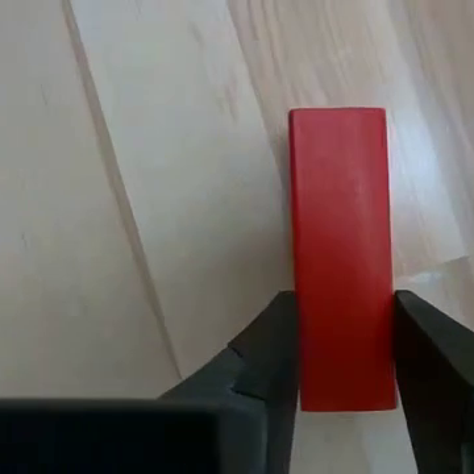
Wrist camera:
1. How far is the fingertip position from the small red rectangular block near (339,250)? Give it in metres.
The fingertips are 0.019 m from the small red rectangular block near (339,250).
